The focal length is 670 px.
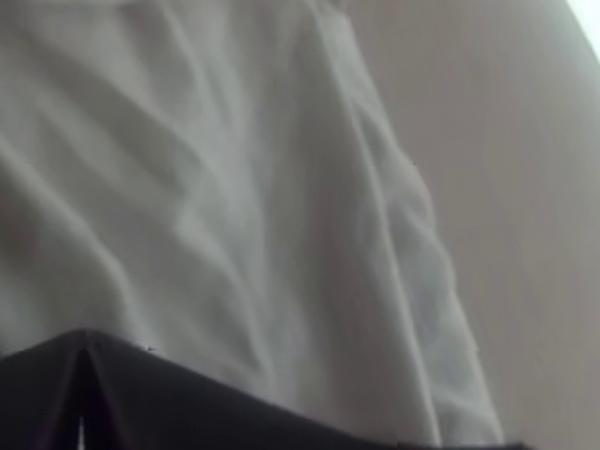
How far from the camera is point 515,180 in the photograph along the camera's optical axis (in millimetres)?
270

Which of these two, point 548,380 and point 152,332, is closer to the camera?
point 152,332

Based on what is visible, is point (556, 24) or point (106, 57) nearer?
point (106, 57)

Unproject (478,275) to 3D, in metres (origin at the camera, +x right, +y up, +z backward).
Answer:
(0.065, -0.018, -0.235)

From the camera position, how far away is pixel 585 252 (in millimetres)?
292

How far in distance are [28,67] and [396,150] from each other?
9.9 cm

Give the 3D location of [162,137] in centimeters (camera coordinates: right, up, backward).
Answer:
(-2.6, 1.7, -12.3)

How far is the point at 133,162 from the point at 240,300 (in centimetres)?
3.5

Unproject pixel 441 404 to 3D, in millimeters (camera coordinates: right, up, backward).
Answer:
(37, -44, -163)

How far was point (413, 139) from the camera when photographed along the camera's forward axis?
23.5cm

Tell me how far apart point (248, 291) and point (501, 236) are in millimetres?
146

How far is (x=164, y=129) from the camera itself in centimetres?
12.4

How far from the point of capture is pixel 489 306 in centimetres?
23.4

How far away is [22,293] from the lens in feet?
0.341

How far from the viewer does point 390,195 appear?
0.170 m

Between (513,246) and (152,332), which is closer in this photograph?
(152,332)

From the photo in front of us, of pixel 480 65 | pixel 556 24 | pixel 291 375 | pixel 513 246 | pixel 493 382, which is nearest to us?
pixel 291 375

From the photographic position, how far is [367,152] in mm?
164

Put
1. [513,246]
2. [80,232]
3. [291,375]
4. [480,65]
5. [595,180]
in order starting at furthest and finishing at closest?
[595,180]
[480,65]
[513,246]
[291,375]
[80,232]

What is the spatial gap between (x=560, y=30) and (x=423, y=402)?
28.1 cm

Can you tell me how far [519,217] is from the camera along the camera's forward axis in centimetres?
26.4

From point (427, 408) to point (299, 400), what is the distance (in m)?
0.033

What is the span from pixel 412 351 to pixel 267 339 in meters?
0.038
